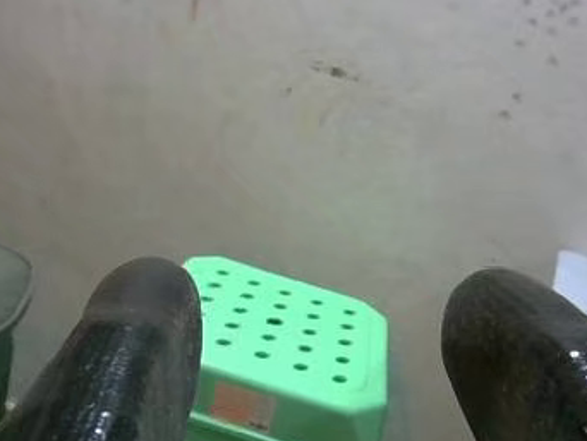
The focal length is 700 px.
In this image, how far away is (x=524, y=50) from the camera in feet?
2.79

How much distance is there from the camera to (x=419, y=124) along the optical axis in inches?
35.47

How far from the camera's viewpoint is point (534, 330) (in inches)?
3.13

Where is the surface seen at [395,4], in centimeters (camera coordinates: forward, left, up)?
(88.4, -12.8, 27.2)

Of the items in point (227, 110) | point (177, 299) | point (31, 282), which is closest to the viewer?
point (177, 299)

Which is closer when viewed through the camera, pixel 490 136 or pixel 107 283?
pixel 107 283

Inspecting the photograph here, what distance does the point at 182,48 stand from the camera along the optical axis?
99.9cm

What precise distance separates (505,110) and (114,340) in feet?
2.82

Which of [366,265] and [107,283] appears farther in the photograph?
[366,265]

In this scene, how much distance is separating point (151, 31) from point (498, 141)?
1.680 feet

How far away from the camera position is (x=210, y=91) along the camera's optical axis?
1.00 meters

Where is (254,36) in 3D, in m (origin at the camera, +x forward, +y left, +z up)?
(0.954, 0.054, 0.251)

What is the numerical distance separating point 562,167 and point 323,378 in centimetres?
40.7

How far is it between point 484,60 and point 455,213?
19.4cm

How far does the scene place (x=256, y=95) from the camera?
970mm

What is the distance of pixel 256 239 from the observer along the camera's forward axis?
101.4 centimetres

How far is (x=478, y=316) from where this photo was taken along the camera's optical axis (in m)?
0.10

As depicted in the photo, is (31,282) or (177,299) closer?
(177,299)

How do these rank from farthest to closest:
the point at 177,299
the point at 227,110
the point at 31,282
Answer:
the point at 227,110, the point at 31,282, the point at 177,299

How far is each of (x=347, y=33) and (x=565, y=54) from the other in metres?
0.27

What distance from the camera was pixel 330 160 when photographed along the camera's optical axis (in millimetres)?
951

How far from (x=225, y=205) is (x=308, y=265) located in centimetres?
15.1

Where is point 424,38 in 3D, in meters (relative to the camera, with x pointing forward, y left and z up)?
(0.880, -0.164, 0.228)
